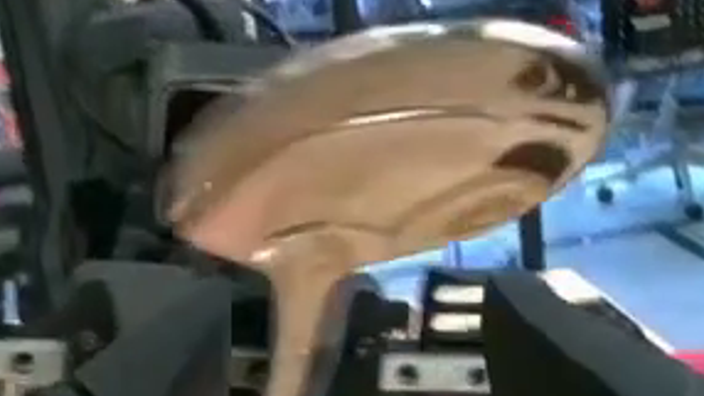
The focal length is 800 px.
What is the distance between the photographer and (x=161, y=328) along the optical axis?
85 mm

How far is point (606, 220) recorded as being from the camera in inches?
130.25

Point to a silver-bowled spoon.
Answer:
(395, 173)

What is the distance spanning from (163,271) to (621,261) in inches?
116.15

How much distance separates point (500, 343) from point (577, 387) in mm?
20

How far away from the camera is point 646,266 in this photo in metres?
2.914

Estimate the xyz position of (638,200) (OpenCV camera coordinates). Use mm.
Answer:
(1186, 7, 3439)

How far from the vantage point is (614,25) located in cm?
211.5

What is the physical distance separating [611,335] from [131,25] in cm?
22.1

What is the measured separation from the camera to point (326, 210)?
0.139m

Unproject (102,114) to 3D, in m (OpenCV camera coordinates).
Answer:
(-0.089, -0.030, 0.278)

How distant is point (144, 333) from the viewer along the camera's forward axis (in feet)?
0.272

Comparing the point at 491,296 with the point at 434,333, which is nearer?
the point at 491,296

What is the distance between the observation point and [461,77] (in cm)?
11.7

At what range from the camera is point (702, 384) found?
7.7cm

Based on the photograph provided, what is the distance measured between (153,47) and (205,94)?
0.056 metres
